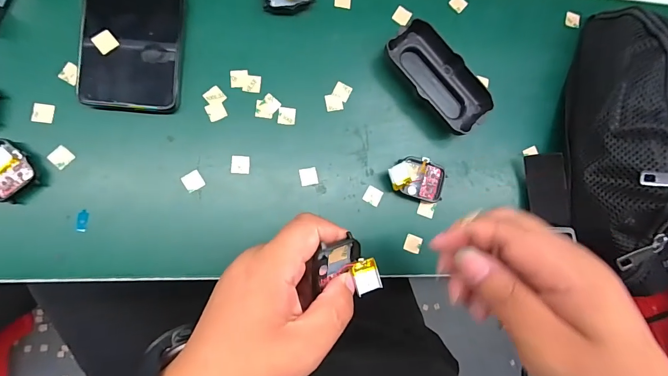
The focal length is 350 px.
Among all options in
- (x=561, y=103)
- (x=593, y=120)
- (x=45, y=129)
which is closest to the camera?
(x=45, y=129)

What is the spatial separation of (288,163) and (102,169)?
154 mm

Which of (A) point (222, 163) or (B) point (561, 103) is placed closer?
(A) point (222, 163)

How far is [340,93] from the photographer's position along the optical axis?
330 millimetres

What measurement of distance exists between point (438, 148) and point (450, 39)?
0.113m

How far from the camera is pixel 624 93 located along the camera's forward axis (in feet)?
1.010

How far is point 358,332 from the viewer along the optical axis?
1.130 feet

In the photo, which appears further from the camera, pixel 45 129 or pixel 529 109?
pixel 529 109

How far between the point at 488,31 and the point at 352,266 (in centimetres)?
29.5

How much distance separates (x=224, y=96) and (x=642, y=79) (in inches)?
14.43

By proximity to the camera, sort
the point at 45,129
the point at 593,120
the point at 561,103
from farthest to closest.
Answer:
the point at 561,103, the point at 593,120, the point at 45,129

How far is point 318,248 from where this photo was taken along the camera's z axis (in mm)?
221

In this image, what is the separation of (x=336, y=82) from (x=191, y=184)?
0.162 meters

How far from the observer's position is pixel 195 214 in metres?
0.304

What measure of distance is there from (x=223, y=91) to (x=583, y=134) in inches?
13.33

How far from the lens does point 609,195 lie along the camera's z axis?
0.303 m

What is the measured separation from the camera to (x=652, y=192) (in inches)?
11.29

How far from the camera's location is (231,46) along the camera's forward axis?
0.322 meters

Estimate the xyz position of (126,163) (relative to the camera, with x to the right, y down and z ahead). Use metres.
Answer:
(-0.175, -0.021, 0.295)

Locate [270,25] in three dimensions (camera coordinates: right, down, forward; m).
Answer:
(-0.060, -0.153, 0.329)

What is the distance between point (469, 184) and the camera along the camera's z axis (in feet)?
1.120

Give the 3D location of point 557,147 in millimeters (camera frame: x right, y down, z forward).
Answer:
(221, -40, 345)
